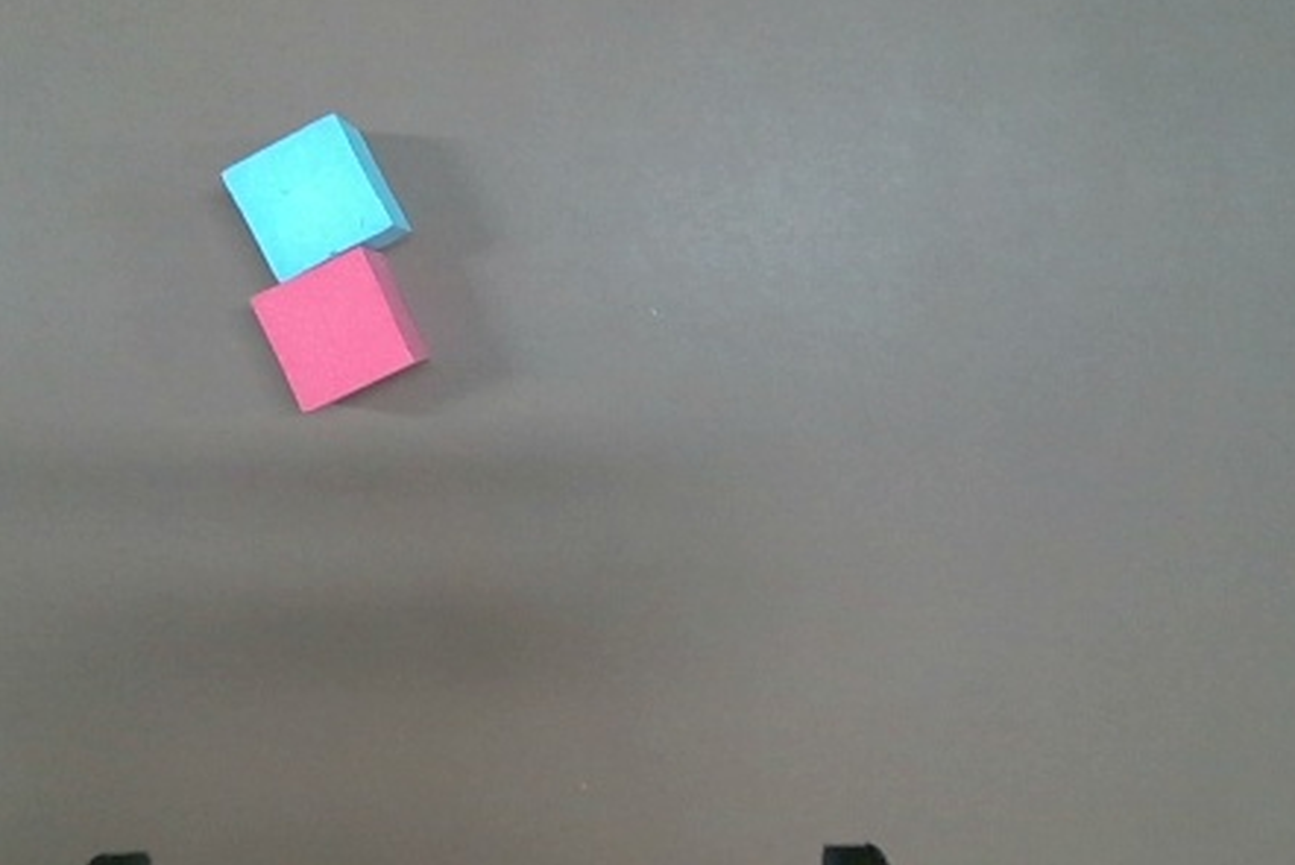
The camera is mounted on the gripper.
### dist the red-pink cube @ (341, 329) to the light blue cube @ (314, 197)? Tell me briefly.
About 6.2cm, straight-line.

### For the light blue cube @ (314, 197), is its width over 4cm? True or false?
True.

### With the gripper opened to 8.5cm, will the red-pink cube @ (341, 329) fit between the fingers? True or false?
True.

### For this image, determine the depth of the light blue cube @ (314, 197). Tell me briefly.
Maybe 52.5cm.

